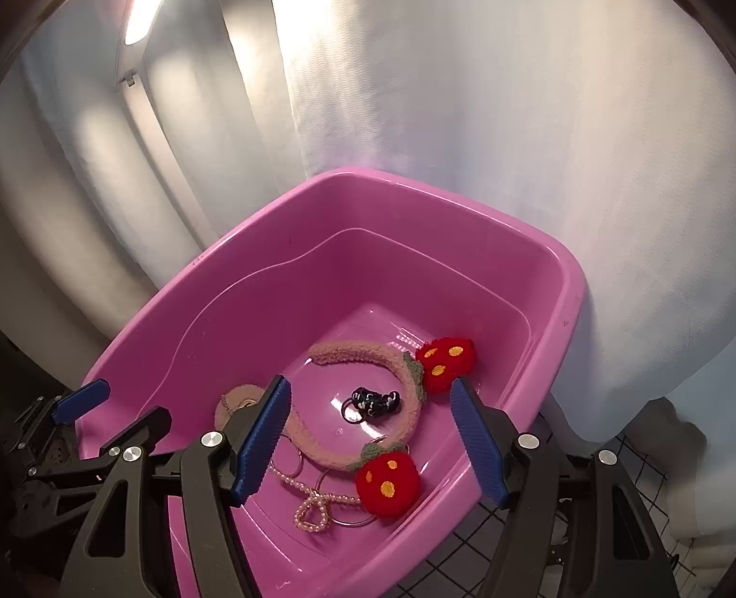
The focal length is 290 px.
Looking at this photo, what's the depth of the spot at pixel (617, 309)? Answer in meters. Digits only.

0.115

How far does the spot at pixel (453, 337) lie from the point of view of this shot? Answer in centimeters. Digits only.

29.3

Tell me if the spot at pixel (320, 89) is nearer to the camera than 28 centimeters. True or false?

True

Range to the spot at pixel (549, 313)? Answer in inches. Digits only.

5.5

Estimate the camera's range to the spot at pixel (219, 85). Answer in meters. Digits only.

0.294

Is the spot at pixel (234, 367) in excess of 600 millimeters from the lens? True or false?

False

